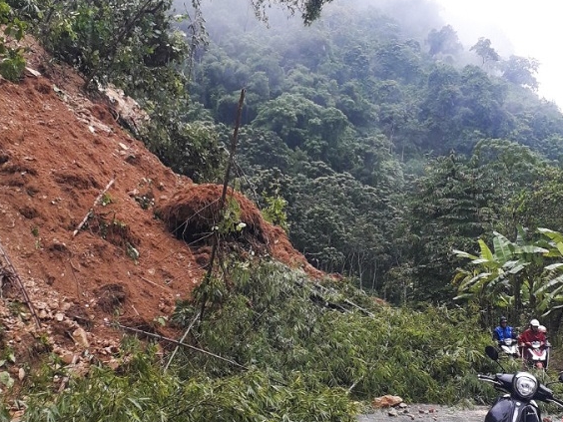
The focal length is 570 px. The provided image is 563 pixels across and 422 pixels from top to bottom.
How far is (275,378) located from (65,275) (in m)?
2.50

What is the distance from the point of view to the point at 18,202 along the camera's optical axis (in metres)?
6.48

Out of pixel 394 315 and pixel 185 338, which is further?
pixel 394 315

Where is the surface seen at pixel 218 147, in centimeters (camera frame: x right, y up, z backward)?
(-133, 134, -1187)

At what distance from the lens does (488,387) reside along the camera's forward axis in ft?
23.7

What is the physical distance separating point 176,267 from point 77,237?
1.42m

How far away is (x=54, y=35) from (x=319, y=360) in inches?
301

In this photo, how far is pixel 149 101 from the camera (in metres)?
11.3

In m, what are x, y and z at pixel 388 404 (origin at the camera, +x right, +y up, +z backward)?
(1.19, -2.15, -6.27)

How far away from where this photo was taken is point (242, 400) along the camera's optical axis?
3571mm

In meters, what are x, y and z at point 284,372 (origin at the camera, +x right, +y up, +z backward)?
(0.04, -1.76, -6.13)

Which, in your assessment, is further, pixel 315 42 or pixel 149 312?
pixel 315 42

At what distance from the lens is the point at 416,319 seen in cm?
867

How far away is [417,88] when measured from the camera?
52.2 metres

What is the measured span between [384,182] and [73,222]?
23592 mm

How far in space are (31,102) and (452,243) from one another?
11.2 metres

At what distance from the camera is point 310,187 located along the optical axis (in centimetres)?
2449

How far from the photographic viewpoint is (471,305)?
10783mm

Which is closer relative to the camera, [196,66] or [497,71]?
[196,66]

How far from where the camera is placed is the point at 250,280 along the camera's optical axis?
6967 mm

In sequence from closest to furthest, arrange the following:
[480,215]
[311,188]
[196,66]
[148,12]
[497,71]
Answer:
[148,12]
[480,215]
[311,188]
[196,66]
[497,71]

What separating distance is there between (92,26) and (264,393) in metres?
8.46

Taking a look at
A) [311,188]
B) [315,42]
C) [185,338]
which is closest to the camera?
[185,338]
